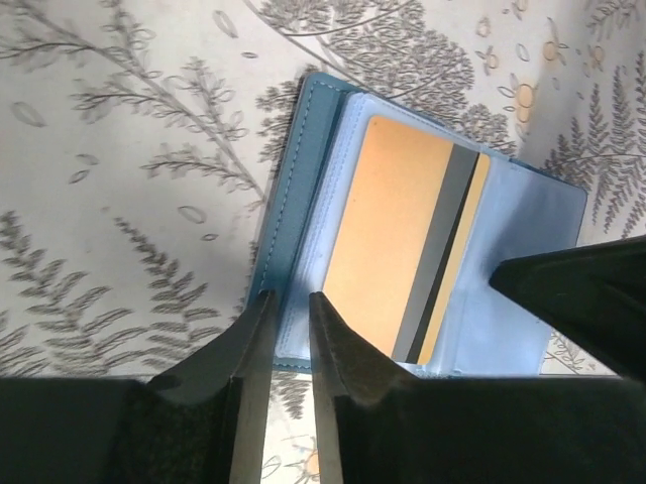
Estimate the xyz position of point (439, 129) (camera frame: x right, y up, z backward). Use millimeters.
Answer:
(43, 41, -163)

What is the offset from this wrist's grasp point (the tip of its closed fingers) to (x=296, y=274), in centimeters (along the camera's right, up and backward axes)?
(0.1, 0.9, -0.1)

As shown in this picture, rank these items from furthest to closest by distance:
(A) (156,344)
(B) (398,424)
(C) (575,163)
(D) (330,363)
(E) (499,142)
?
1. (C) (575,163)
2. (E) (499,142)
3. (A) (156,344)
4. (D) (330,363)
5. (B) (398,424)

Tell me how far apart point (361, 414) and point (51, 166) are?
11.4cm

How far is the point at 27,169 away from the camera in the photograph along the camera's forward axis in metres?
0.113

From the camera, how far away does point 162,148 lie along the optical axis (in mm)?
128

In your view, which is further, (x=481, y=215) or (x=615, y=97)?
(x=615, y=97)

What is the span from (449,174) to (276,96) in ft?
0.236

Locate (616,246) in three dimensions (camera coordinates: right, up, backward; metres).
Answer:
(0.106, -0.002, -0.162)

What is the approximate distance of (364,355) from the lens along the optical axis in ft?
0.295

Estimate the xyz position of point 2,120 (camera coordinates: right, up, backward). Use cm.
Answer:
(-8.4, 3.2, -10.9)

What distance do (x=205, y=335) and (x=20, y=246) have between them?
6.1cm

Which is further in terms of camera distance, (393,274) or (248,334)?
(393,274)

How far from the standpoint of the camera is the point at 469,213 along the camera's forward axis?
0.177 meters

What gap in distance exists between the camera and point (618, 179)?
0.235m

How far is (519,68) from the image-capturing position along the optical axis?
0.191m

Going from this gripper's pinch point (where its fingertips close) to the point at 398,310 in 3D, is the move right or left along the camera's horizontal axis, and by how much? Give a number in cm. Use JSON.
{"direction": "right", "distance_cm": 3.9}

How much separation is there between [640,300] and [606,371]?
0.125m

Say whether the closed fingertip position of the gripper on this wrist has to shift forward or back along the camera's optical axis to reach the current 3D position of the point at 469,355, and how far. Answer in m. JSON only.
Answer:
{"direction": "forward", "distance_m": 0.047}

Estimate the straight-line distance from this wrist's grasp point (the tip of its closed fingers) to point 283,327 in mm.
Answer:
11

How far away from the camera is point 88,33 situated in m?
0.115

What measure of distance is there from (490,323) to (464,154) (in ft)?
0.254

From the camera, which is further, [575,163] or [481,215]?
[575,163]

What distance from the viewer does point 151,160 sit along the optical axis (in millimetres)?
128

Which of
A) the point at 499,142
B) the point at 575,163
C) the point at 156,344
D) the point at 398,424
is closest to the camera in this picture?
the point at 398,424

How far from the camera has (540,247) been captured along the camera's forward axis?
203mm

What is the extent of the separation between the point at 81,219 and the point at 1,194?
0.020 m
